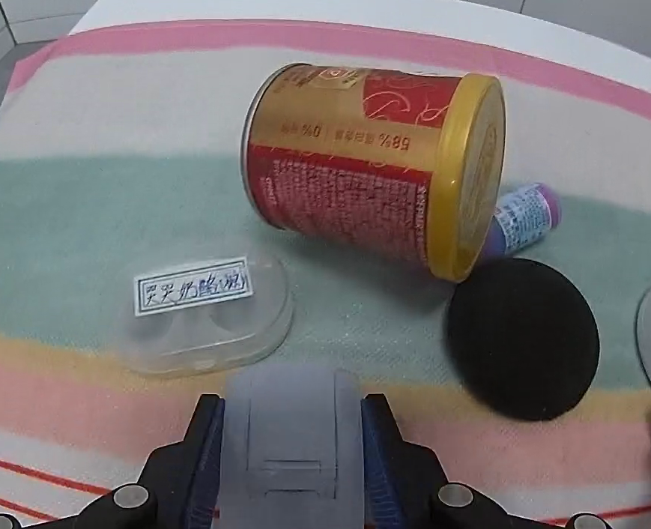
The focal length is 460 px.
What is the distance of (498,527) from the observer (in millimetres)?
66

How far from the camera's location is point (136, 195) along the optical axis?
165 millimetres

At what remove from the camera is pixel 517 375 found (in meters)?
0.131

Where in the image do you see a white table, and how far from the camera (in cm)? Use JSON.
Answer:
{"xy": [366, 5], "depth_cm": 25.7}

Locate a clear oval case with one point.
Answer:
[206, 312]

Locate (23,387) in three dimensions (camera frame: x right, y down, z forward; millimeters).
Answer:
(-98, 39, 122)

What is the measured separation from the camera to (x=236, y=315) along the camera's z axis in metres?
0.138

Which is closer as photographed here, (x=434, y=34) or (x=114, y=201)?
(x=114, y=201)

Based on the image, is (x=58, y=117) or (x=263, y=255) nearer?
(x=263, y=255)

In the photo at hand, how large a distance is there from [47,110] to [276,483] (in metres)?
0.207

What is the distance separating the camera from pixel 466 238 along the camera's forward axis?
0.118 meters

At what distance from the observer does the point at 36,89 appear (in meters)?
0.205

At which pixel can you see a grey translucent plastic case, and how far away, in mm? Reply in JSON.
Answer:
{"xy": [289, 476], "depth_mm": 108}

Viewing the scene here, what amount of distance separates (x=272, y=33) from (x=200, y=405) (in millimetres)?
205

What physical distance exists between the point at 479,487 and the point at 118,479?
0.344ft

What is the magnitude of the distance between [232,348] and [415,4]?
251 millimetres

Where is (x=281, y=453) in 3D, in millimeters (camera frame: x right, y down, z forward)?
(-11, 49, 111)

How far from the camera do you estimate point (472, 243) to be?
12.4 cm

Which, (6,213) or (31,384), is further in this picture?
(6,213)

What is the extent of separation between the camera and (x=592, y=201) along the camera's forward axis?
18.1 cm
